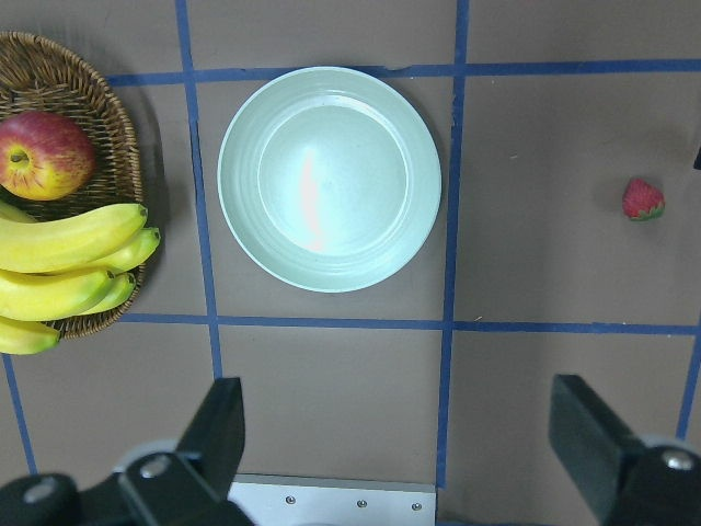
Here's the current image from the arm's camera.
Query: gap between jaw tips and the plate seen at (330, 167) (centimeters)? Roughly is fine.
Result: About 33 centimeters.
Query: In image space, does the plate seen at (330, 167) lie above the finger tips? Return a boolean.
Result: True.
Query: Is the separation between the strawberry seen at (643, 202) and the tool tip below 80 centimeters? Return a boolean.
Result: true
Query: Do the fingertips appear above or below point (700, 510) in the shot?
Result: Above.
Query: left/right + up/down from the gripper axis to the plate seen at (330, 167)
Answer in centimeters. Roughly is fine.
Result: 5 centimeters to the left, then 6 centimeters up.
